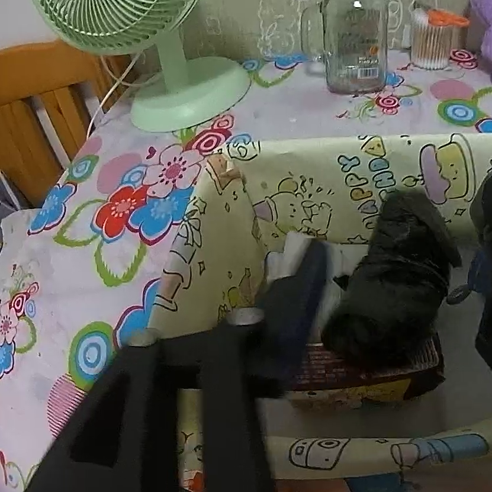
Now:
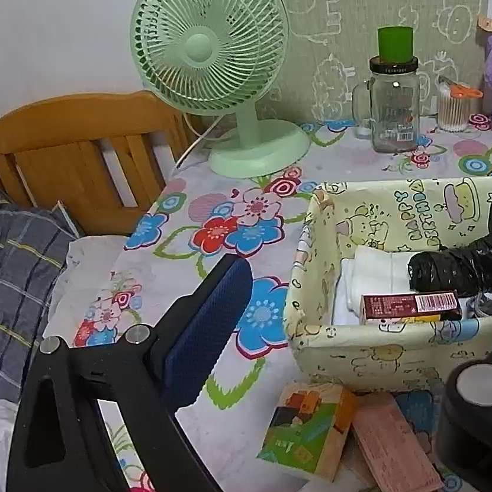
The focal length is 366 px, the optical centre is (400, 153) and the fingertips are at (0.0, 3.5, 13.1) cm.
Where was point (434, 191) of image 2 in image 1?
[404, 155]
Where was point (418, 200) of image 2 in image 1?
[377, 169]
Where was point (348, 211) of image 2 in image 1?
[267, 187]
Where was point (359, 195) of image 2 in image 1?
[283, 161]
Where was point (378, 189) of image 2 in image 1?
[312, 152]
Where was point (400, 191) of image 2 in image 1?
[347, 155]
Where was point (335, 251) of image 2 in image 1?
[254, 245]
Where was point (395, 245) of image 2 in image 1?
[343, 235]
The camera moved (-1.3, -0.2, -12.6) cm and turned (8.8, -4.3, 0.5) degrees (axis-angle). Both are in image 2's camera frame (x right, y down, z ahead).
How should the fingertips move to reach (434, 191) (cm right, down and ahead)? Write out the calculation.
Match in image 1: (404, 155)
Lens distortion: small
Without the rotation = (404, 155) rotated by (-8.8, 4.3, -0.5) degrees = (432, 212)
Parallax in y = 212 - 191 = 21 px
Pixels from centre = 212 - 153 = 59 px
Depth = (focal length * move down - pixels from centre * move ahead) / parallax = (366 * (-0.2) - 59 * (-12.6)) / 21 = (-73.2 - (-743.4)) / 21 = 670.2 / 21 = 31.9 cm
Right of the camera = (x - centre x) * depth / focal length = (434 - 400) * 31.9 / 366 = 3.0 cm
Down from the camera = (y - centre y) * depth / focal length = (191 - 153) * 31.9 / 366 = 3.3 cm
Offset = (right, down, depth) - fingertips = (3.0, 3.3, 31.9) - (0.0, 3.5, 13.1) = (3.0, -0.2, 18.8) cm
Between the fingers? no
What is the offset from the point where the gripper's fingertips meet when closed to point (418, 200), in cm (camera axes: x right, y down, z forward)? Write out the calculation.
Match in image 1: (377, 169)
Lens distortion: small
Without the rotation = (377, 169) rotated by (-8.8, 4.3, -0.5) degrees = (405, 226)
Parallax in y = 226 - 200 = 26 px
Pixels from centre = 226 - 153 = 73 px
Depth = (focal length * move down - pixels from centre * move ahead) / parallax = (366 * (-0.2) - 73 * (-12.6)) / 26 = (-73.2 - (-919.8)) / 26 = 846.6 / 26 = 32.6 cm
Right of the camera = (x - centre x) * depth / focal length = (418 - 400) * 32.6 / 366 = 1.6 cm
Down from the camera = (y - centre y) * depth / focal length = (200 - 153) * 32.6 / 366 = 4.2 cm
Offset = (right, down, depth) - fingertips = (1.6, 4.2, 32.6) - (0.0, 3.5, 13.1) = (1.6, 0.7, 19.5) cm
Between the fingers? no
